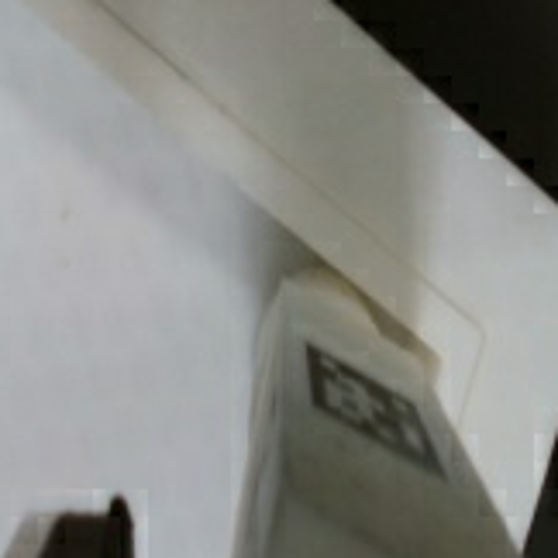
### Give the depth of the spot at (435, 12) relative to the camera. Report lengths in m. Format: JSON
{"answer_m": 0.134}

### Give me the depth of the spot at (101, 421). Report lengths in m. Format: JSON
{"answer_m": 0.143}

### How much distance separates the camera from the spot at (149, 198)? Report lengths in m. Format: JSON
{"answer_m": 0.138}

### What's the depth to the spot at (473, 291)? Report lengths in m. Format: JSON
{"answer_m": 0.113}

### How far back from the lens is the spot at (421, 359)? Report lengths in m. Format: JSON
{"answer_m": 0.114}

